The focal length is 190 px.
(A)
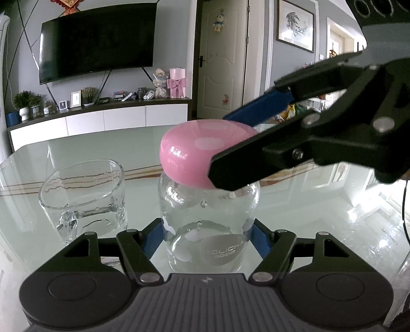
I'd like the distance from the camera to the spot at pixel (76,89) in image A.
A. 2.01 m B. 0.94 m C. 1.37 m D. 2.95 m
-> C.
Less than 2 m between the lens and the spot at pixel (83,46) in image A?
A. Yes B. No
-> A.
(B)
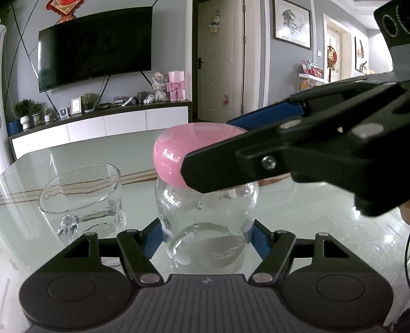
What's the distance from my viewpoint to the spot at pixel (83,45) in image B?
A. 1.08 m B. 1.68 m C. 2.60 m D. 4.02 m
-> A.
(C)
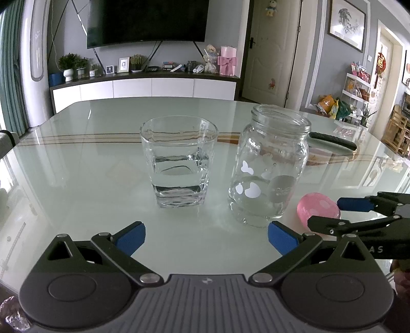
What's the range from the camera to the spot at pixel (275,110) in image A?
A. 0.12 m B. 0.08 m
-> A.
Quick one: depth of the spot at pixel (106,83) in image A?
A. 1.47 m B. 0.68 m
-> A.
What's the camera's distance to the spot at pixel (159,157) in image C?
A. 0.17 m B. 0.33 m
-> A.
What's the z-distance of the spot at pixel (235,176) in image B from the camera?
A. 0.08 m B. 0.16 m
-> A.
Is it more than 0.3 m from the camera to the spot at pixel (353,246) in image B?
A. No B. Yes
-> A.
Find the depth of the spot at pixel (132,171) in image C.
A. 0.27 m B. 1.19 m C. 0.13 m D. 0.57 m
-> A.
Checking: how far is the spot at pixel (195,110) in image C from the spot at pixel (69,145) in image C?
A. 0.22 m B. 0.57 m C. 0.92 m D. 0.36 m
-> D.
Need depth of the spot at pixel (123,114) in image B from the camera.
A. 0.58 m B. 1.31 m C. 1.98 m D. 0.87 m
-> B.
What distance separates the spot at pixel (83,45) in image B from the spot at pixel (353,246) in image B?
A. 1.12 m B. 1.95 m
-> B.
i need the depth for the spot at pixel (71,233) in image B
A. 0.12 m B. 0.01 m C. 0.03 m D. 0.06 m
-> A.
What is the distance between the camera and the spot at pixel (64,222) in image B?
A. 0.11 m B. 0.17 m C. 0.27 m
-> A.
